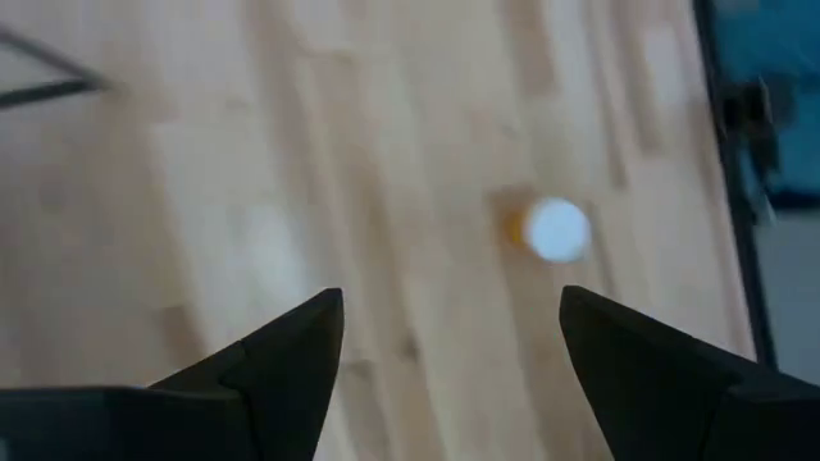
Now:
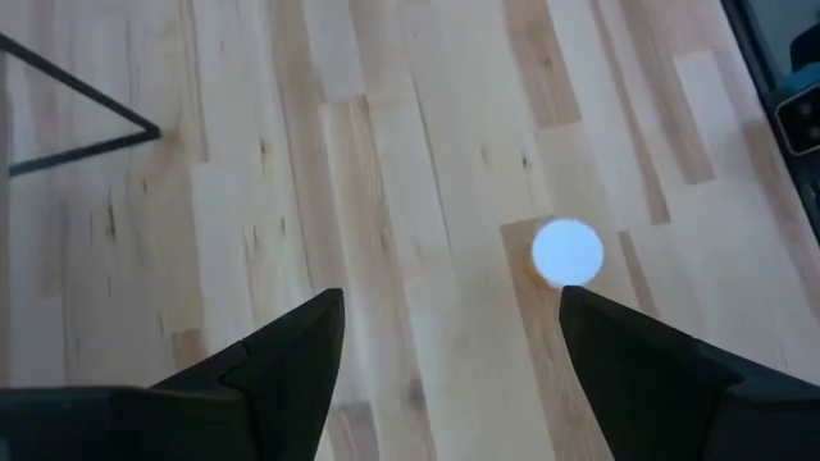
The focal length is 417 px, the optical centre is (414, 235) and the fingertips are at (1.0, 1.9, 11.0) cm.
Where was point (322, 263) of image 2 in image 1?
[311, 227]
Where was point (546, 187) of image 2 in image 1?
[526, 155]
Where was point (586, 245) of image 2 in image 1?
[574, 227]
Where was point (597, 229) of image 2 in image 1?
[578, 206]
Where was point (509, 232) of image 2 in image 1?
[490, 197]
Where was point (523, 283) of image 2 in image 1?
[504, 243]
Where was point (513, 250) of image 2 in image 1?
[494, 214]
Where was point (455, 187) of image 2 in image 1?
[442, 153]
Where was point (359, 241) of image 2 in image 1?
[349, 206]
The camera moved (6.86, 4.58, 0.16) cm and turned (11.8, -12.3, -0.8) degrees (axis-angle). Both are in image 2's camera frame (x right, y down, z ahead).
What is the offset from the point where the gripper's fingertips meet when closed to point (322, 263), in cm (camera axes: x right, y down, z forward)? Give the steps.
Same point in image 1: (311, 227)
Lens distortion: small
Without the rotation = (311, 227) rotated by (-11.8, 12.3, 0.8) degrees = (401, 312)
Disparity in x = 401 − 322 = 79 px
Pixels from centre = 401 − 414 = -13 px
Depth = (focal length × move right − pixels from centre × move ahead) / disparity = (417 × 6.86 − (-13) × 0.16) / 79 = (2860.62 − (-2.08)) / 79 = 2862.7 / 79 = 36.2 cm
Right of the camera = (x − centre x) × depth / focal length = (322 − 414) × 36.2 / 417 = -8.0 cm
Down from the camera = (y − centre y) × depth / focal length = (263 − 235) × 36.2 / 417 = 2.4 cm
Offset = (right, down, depth) − fingertips = (-8.0, 2.4, 36.2) − (1.0, 1.9, 11.0) = (-9.0, 0.5, 25.2) cm
Between the fingers? no
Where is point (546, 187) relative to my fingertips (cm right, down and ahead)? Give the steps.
Same point in image 1: (526, 155)
Lens distortion: small
Without the rotation = (526, 155) rotated by (-11.8, 12.3, 0.8) degrees = (627, 241)
Disparity in x = 627 − 546 = 81 px
Pixels from centre = 627 − 414 = 213 px
Depth = (focal length × move right − pixels from centre × move ahead) / disparity = (417 × 6.86 − 213 × 0.16) / 81 = (2860.62 − 34.08) / 81 = 2826.54 / 81 = 34.9 cm
Right of the camera = (x − centre x) × depth / focal length = (546 − 414) × 34.9 / 417 = 11.0 cm
Down from the camera = (y − centre y) × depth / focal length = (187 − 235) × 34.9 / 417 = -4.0 cm
Offset = (right, down, depth) − fingertips = (11.0, -4.0, 34.9) − (1.0, 1.9, 11.0) = (10.0, -5.9, 23.9) cm
Between the fingers? no
